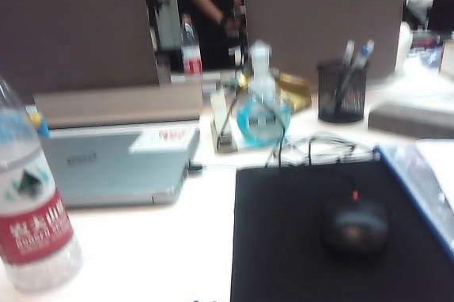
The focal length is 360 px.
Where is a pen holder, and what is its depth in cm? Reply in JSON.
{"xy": [341, 100], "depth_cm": 62.2}
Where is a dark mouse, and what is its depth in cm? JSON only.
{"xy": [355, 224], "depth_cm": 32.6}
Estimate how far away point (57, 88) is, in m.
0.810
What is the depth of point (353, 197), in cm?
37.6
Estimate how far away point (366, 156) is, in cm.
50.9
